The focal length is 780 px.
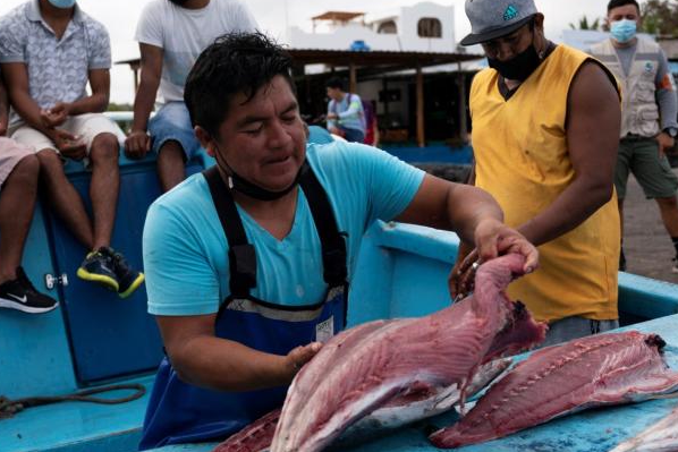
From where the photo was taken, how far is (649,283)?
3894 mm

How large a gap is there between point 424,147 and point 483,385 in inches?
832

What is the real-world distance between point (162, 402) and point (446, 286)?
2.38 m

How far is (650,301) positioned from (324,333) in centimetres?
190

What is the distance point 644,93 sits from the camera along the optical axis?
727 centimetres

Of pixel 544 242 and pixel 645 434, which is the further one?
pixel 544 242

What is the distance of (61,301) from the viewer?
4963mm

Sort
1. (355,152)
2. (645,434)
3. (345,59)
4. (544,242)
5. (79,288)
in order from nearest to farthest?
(645,434)
(355,152)
(544,242)
(79,288)
(345,59)

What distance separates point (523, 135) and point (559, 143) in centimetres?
16

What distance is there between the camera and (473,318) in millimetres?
2047

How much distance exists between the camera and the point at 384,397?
1.87m

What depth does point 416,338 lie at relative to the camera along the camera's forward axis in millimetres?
1979

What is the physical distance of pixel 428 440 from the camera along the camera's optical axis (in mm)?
2264

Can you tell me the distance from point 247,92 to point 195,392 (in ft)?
3.24

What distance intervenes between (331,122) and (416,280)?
11417mm

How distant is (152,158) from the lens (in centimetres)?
538

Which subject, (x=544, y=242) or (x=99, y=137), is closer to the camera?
(x=544, y=242)

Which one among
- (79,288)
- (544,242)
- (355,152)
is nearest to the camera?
(355,152)

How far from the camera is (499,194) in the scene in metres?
3.54

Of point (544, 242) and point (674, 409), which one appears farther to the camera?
point (544, 242)

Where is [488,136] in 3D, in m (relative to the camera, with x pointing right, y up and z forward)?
(0.67, 0.40, 3.60)

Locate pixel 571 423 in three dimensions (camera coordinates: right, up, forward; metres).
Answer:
(0.69, -0.59, 2.32)

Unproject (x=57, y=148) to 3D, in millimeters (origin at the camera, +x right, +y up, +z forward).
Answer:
(-1863, 508, 5051)
